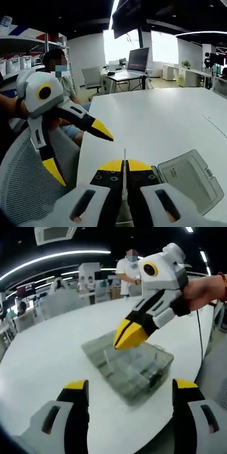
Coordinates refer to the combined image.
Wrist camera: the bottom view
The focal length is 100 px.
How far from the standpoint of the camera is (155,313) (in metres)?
0.125

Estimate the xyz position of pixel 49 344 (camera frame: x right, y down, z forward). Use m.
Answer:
(-0.338, 0.026, 0.452)

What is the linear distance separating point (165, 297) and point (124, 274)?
1518 mm

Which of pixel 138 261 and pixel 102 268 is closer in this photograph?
pixel 138 261

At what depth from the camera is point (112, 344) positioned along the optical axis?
1.097 feet

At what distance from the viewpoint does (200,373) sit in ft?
0.638

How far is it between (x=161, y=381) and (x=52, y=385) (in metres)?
0.312

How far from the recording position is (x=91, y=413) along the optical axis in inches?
6.82

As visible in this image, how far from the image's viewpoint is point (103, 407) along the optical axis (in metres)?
0.186

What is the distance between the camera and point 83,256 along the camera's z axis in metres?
3.292

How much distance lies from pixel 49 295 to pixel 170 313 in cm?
129.2

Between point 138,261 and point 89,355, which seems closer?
point 138,261

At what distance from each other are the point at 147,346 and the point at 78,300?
1224mm

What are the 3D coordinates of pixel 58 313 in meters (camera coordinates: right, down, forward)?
(-0.689, -0.319, 1.069)

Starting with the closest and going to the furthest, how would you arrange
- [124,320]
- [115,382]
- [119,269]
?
[124,320] → [115,382] → [119,269]

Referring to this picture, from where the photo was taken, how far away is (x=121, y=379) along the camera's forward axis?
0.659 feet

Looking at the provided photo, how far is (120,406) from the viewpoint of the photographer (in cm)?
18.4
